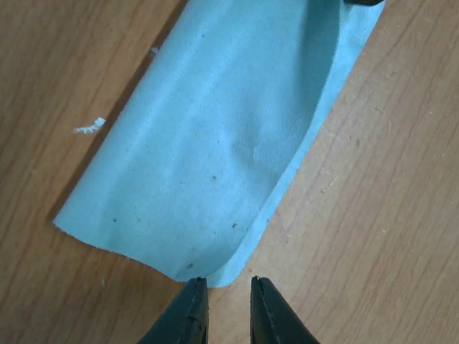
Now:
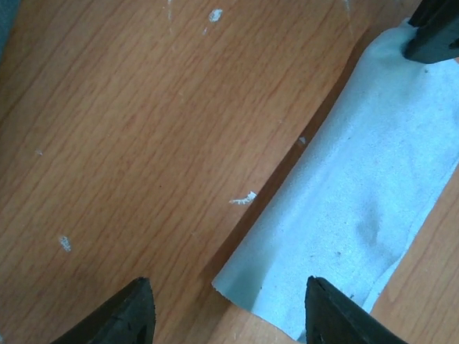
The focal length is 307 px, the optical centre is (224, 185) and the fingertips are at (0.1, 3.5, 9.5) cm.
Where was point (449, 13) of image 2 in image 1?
out of view
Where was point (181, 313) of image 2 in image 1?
[34, 263]
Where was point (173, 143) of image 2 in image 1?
out of view
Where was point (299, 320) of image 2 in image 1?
[175, 256]
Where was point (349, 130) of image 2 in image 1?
[202, 26]
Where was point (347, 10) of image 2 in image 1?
out of view
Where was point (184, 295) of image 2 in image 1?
[34, 243]
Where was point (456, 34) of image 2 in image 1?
out of view
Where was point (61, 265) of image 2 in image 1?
out of view
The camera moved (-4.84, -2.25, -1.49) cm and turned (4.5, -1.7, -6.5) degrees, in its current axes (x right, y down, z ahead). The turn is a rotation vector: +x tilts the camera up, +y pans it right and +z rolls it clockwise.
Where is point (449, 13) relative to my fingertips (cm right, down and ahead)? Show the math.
Same point in image 1: out of view, so can't triangulate
Estimated depth: about 10.3 cm
Right of the camera = (x - centre x) * depth / focal length = (449 - 224) * 10.3 / 307 = 7.5 cm
Down from the camera = (y - centre y) * depth / focal length = (13 - 185) * 10.3 / 307 = -5.8 cm
Offset = (right, down, depth) - fingertips = (7.5, -5.8, 10.3) - (0.1, 3.5, 9.5) = (7.4, -9.3, 0.8) cm
Would the fingertips close on that exact spot? no
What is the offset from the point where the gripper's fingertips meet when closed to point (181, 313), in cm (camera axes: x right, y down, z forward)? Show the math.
Same point in image 1: (34, 263)
Lens distortion: small
Without the rotation = (34, 263) rotated by (-4.5, 1.7, 6.5) degrees = (34, 266)
Shift in x = 34 - 181 = -147 px
Pixels from centre = 34 - 224 = -190 px
Depth = (focal length * move right - pixels from centre * move ahead) / shift = (307 * (-4.84) - (-190) * (-1.49)) / (-147) = (-1485.88 - 283.1) / (-147) = -1768.98 / (-147) = 12.0 cm
Right of the camera = (x - centre x) * depth / focal length = (181 - 224) * 12.0 / 307 = -1.7 cm
Down from the camera = (y - centre y) * depth / focal length = (313 - 185) * 12.0 / 307 = 5.0 cm
Offset = (right, down, depth) - fingertips = (-1.7, 5.0, 12.0) - (0.1, 3.5, 9.5) = (-1.8, 1.5, 2.5) cm
Would the fingertips close on that exact spot? no
